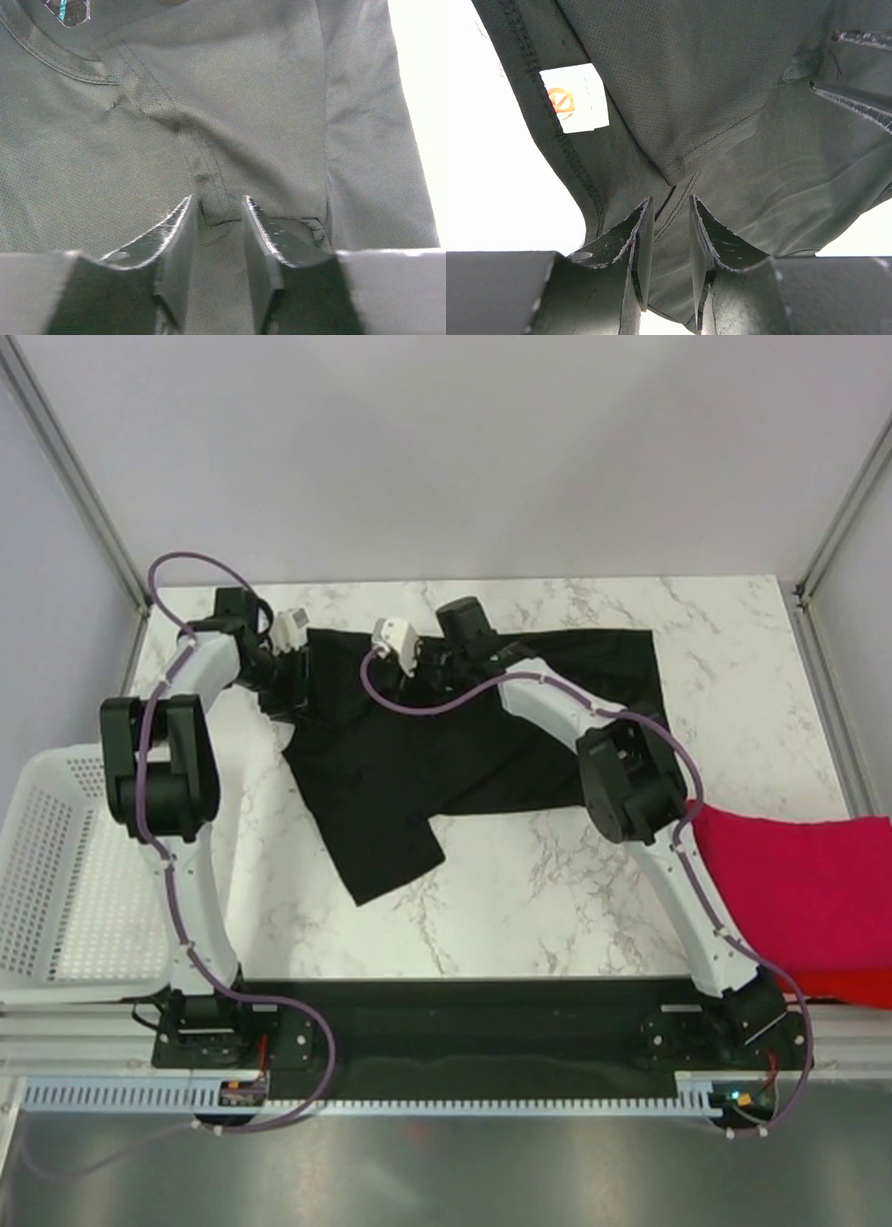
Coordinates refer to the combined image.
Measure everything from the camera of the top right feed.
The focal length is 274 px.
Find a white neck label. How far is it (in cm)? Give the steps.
Pixel: (575, 98)
Edges: (567, 67), (589, 130)
Apparent size = sqrt((589 - 567)^2 + (130 - 67)^2) = 67 px
Actual size: about 3.1 cm
Distance from the camera = focal length * actual size / apparent size = 274 * 3.1 / 67 = 12.7 cm
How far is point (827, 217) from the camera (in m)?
0.288
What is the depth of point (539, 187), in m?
0.139
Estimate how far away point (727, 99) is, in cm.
16.8
